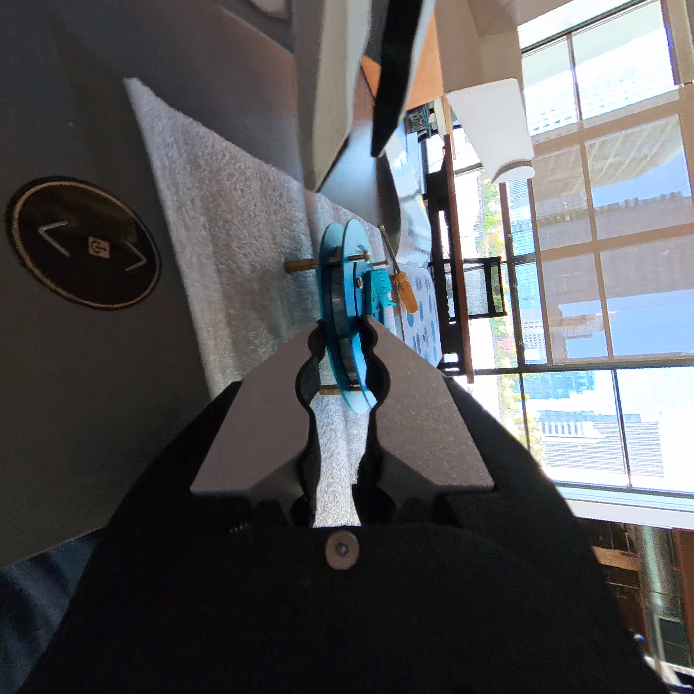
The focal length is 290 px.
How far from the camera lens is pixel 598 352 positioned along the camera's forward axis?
2881mm

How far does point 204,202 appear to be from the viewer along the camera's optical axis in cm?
11.6

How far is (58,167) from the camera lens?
0.076 m

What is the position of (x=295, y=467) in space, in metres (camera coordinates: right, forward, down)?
(-0.012, 0.069, 0.028)

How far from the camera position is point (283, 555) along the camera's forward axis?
49mm

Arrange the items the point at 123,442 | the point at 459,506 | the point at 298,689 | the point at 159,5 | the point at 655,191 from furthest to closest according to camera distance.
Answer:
the point at 655,191 > the point at 159,5 > the point at 123,442 > the point at 459,506 > the point at 298,689

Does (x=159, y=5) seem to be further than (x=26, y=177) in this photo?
Yes

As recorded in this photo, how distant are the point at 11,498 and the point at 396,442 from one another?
87mm

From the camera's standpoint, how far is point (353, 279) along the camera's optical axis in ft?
0.491

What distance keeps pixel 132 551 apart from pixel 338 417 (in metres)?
0.159

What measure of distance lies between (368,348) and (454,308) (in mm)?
1414

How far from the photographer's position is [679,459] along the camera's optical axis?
2611mm

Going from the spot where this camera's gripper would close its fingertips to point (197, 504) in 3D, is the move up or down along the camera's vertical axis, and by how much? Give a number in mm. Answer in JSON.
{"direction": "down", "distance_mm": 46}

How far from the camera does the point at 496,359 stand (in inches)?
130.03

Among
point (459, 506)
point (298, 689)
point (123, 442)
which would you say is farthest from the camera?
point (123, 442)

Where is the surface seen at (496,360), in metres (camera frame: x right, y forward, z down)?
(1.691, 3.302, 0.158)

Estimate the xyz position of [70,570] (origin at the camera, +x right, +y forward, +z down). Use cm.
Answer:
(-7.1, 7.5, 5.7)

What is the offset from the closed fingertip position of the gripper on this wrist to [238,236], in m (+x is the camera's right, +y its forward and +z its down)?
(-0.048, -0.021, -0.037)

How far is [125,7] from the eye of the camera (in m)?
0.095

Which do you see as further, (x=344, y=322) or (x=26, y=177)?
(x=344, y=322)

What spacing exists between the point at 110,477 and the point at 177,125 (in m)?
0.123

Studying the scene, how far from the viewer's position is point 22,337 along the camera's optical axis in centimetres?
6.7

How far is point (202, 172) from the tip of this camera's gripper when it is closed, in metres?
0.088

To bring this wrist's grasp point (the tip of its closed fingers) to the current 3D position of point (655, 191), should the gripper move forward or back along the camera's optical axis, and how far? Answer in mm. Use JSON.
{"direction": "forward", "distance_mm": 2601}

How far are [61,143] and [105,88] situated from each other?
0.087ft

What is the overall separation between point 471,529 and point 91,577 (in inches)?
2.70
